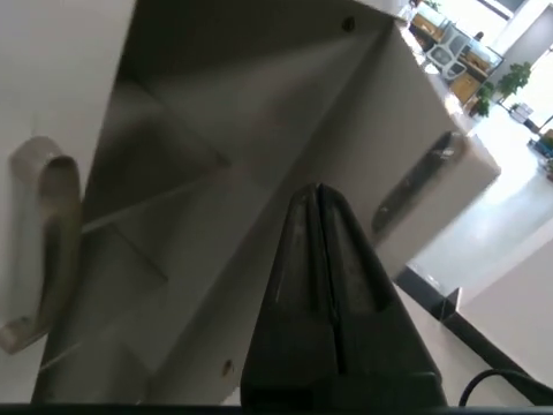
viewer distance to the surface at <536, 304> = 48.5 in
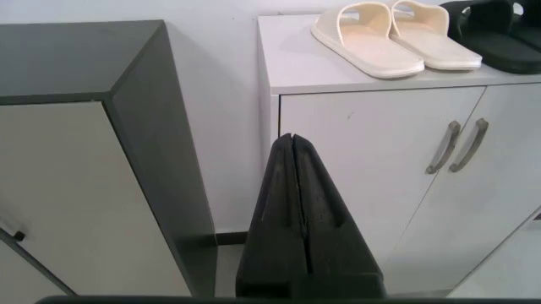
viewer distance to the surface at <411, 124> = 15.1 in
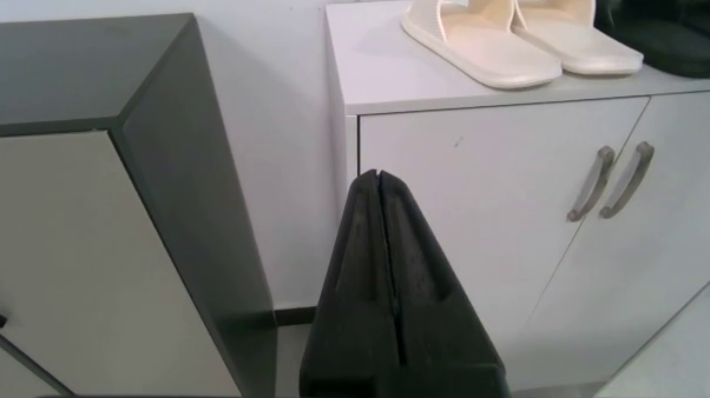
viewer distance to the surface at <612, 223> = 18.1 in
